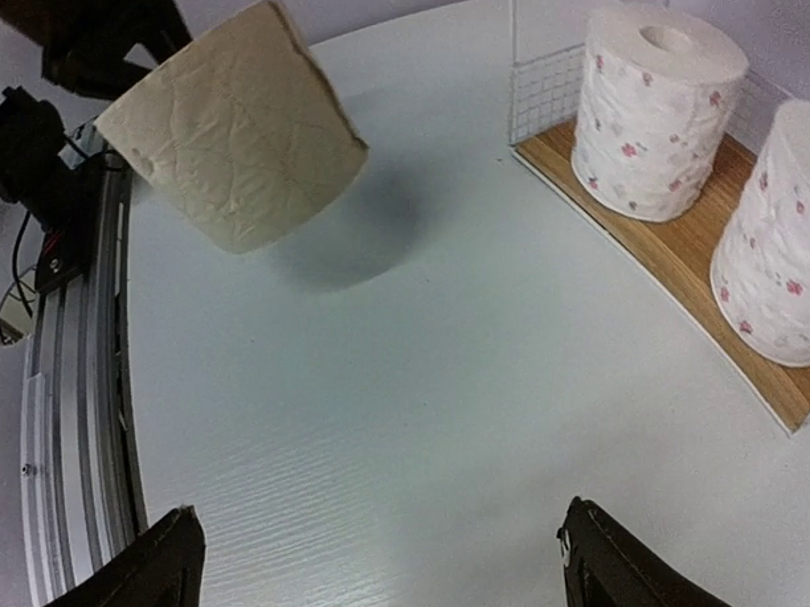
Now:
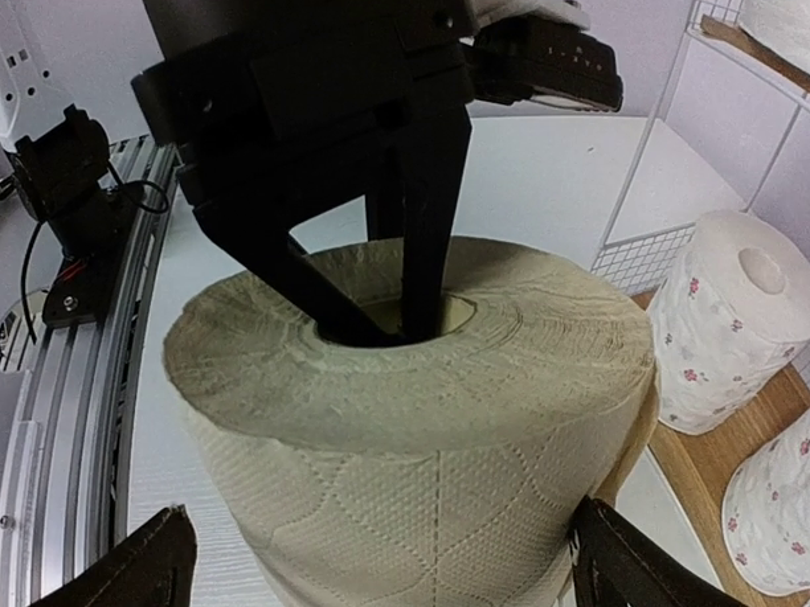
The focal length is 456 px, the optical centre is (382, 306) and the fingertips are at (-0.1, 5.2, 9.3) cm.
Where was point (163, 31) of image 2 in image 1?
out of view
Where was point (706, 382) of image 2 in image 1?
[646, 152]
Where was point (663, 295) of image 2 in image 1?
[582, 89]
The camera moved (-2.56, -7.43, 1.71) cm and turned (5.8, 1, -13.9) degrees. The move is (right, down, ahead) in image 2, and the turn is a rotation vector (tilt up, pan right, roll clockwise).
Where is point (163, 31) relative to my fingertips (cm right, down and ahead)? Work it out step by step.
In image 1: out of view, so can't triangulate
Depth by eye ≈ 8.3 cm
Right of the camera ≈ -5.0 cm
Down from the camera ≈ -6.4 cm
Offset = (right, down, depth) − fingertips = (-5.0, -6.4, 8.3) − (-0.1, 5.2, 9.3) = (-4.9, -11.6, -1.0) cm
If I closed now, would that point be between the fingertips? no
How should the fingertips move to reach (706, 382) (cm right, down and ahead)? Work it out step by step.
In image 1: (646, 152)
Lens distortion: too large to triangulate
Depth by eye ≈ 22.4 cm
Right of the camera ≈ 19.5 cm
Down from the camera ≈ 4.6 cm
Offset = (right, down, depth) − fingertips = (19.5, 4.6, 22.4) − (-0.1, 5.2, 9.3) = (19.6, -0.6, 13.1) cm
If I closed now, would that point be between the fingertips? no
